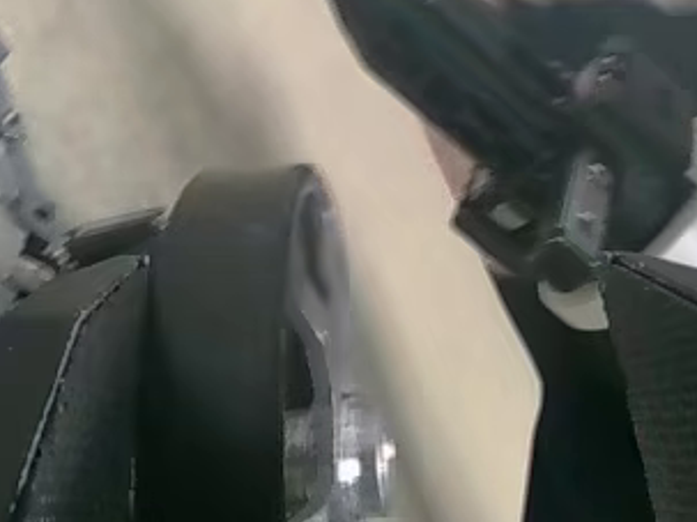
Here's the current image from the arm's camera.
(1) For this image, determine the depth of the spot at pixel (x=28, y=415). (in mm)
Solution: 67
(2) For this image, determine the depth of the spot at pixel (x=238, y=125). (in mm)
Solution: 294
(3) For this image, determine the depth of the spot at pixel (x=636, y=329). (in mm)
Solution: 98
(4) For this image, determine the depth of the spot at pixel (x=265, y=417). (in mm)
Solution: 91
